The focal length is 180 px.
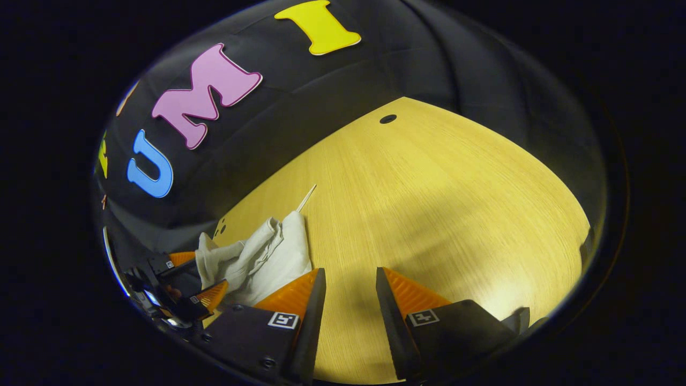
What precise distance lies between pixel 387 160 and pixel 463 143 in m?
0.167

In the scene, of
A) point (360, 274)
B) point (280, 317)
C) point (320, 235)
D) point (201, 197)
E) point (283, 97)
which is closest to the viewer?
point (280, 317)

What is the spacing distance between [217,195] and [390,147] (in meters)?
0.784

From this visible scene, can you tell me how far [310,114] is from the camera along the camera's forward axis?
0.529 metres

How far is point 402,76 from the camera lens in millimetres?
464

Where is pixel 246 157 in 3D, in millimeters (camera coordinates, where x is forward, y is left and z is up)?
(576, 379, 174)

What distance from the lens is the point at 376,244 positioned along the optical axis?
24.1cm

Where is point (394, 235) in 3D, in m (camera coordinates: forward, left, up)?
(0.234, -0.072, -0.062)

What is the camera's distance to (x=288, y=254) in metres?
0.284

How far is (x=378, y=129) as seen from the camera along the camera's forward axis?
460 millimetres

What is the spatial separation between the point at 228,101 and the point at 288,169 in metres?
0.383

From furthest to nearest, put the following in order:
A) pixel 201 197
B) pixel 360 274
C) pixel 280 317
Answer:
pixel 201 197 → pixel 360 274 → pixel 280 317

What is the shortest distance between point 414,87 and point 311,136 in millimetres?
459

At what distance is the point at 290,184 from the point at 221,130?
1.126 feet

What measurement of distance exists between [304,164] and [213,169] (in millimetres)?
395

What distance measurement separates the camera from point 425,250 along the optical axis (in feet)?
0.630

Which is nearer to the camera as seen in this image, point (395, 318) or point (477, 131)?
point (395, 318)

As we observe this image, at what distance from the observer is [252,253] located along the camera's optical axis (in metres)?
0.295

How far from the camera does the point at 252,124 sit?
0.475m

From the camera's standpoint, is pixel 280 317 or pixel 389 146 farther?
pixel 389 146

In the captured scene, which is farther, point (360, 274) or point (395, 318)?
point (360, 274)

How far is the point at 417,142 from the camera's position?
33.0 cm

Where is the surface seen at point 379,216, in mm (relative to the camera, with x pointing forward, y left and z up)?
(271, -57, -36)
